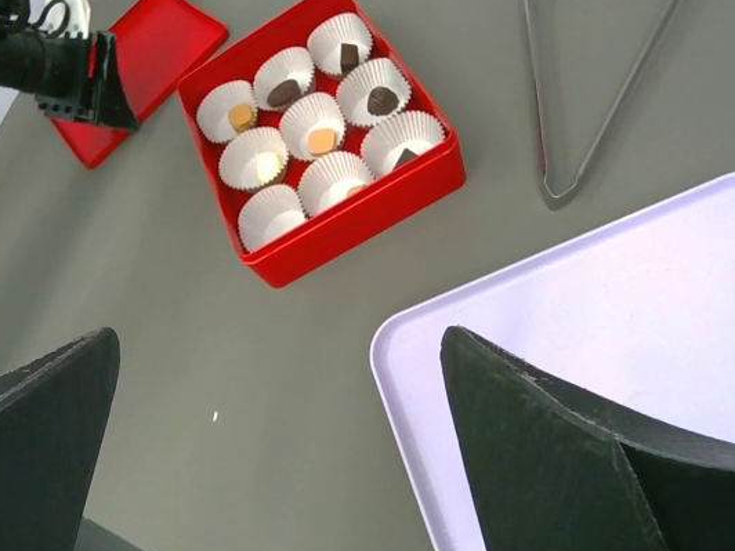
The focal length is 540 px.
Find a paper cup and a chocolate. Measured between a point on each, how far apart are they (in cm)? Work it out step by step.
Paper cup: pixel (373, 93), depth ≈ 51.7 cm
Chocolate: pixel (288, 90), depth ≈ 56.1 cm
Difference in the image plane ≈ 8.4 cm
Depth difference = 56.1 − 51.7 = 4.4 cm
Total distance = √(difference in the image plane² + depth difference²) = √(8.4² + 4.4²) = 9.5 cm
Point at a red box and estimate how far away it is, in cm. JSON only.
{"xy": [433, 176], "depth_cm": 42.8}
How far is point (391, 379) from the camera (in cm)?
41.1
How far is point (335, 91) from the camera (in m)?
0.55
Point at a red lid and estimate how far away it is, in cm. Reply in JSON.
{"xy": [169, 37], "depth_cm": 71.7}
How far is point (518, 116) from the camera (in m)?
0.46
